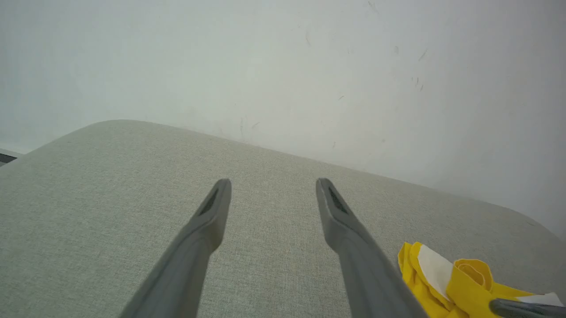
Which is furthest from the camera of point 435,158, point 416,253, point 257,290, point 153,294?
point 435,158

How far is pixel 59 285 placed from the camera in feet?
0.556

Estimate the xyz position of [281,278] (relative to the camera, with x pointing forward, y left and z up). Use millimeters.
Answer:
(213, 0, -125)

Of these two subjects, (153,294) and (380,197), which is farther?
(380,197)

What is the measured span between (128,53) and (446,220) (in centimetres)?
80.3

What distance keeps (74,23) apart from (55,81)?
200 mm

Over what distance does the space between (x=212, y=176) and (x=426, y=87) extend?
0.528 metres

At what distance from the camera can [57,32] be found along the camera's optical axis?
1.793ft

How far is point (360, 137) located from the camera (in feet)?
1.955

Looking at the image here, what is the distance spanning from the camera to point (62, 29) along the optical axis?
54.2cm

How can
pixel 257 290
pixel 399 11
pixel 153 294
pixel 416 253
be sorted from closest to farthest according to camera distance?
pixel 153 294, pixel 257 290, pixel 416 253, pixel 399 11

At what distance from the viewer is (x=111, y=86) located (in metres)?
0.603

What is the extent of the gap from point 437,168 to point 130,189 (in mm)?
724

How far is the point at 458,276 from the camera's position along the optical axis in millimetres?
198

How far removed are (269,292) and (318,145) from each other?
46.1 cm

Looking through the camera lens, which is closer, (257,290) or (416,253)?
(257,290)

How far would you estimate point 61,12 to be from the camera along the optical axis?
0.521 m

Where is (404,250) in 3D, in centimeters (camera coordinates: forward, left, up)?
(25.7, -14.7, -11.8)

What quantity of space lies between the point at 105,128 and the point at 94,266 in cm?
33.6

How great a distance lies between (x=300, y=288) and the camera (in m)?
0.209

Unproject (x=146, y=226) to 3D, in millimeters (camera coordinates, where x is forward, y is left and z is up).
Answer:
(231, 147, -81)

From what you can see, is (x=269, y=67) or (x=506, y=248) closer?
(x=506, y=248)

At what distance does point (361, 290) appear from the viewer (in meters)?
0.061
